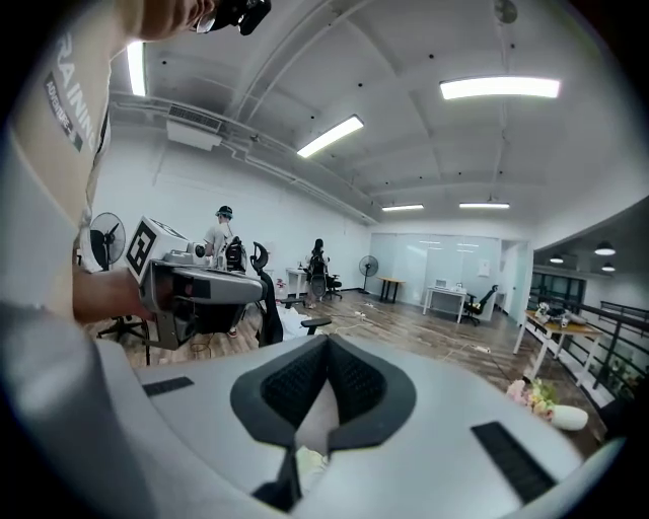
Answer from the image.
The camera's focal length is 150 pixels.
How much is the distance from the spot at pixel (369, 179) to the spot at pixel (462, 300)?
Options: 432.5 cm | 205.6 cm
432.5 cm
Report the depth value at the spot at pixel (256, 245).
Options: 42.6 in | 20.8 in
42.6 in
